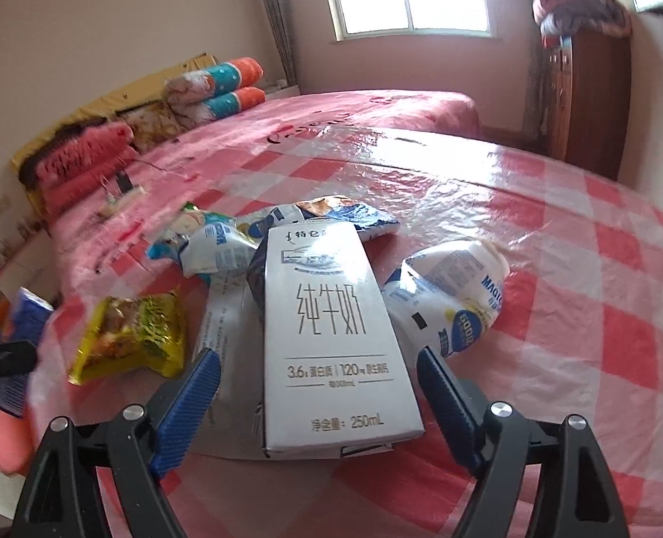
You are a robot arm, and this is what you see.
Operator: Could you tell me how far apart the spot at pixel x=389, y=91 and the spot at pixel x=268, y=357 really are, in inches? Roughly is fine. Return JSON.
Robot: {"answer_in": 68}
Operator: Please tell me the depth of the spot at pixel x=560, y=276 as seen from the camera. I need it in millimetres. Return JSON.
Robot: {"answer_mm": 160}
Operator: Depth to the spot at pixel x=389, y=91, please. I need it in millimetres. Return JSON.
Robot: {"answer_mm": 1431}
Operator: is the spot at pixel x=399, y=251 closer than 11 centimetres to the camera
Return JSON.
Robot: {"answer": false}
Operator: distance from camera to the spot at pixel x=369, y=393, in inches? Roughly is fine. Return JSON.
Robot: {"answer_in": 4}
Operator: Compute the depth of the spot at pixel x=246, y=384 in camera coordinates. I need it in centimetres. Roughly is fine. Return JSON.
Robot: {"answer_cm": 13}
